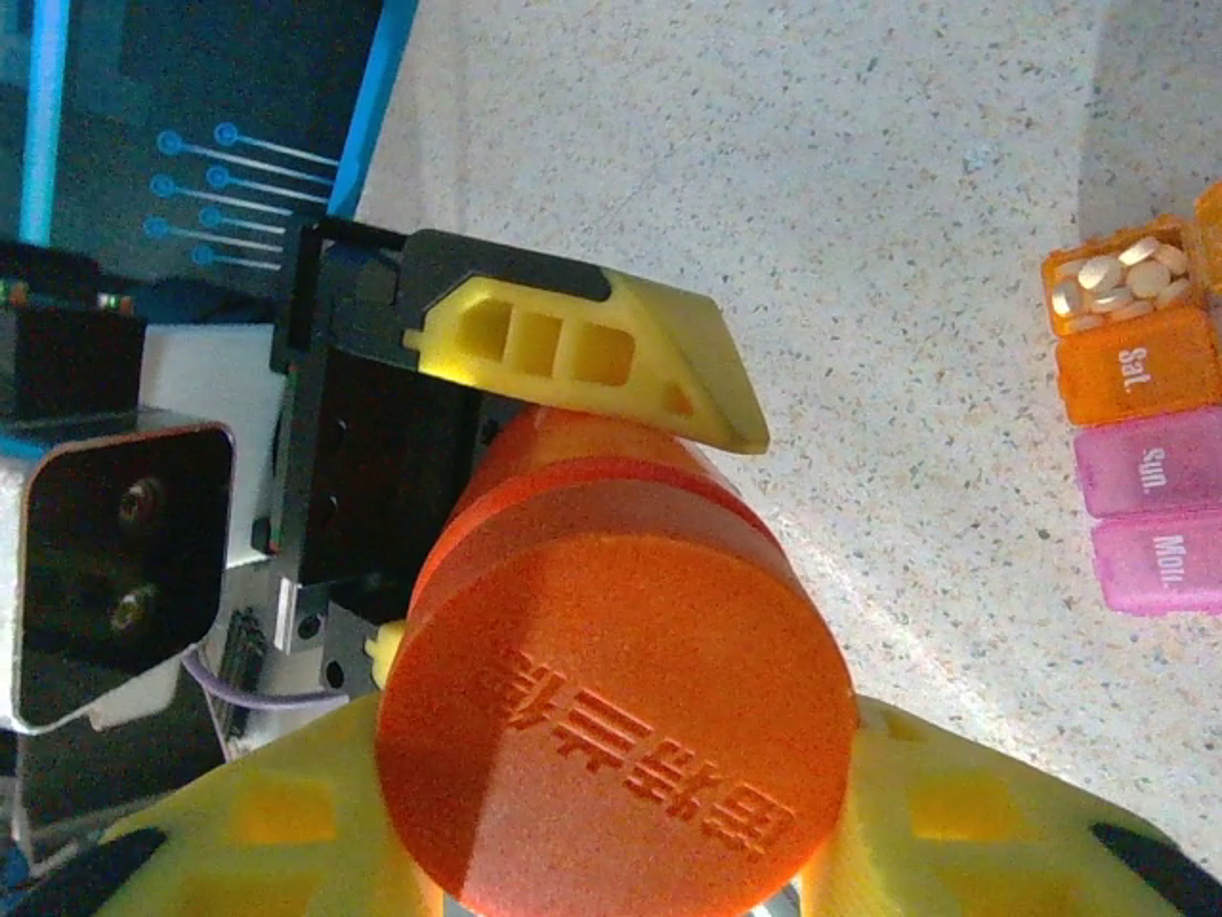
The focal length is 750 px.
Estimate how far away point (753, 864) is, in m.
0.066
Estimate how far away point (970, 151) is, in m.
0.274
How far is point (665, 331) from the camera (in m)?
0.125
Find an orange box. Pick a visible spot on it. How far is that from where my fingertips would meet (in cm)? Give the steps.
Where the fingertips would meet: at (624, 744), depth ≈ 9.3 cm
Orange box: at (1152, 363), depth ≈ 21.7 cm
Forward = object depth - fingertip depth = 21.7 - 9.3 = 12.4 cm
Right of the fingertips ≈ 15.7 cm
Down from the fingertips ≈ -6.5 cm
Distance = √(forward² + right² + down²) = √(12.4² + 15.7² + (-6.5)²) = 21.0 cm
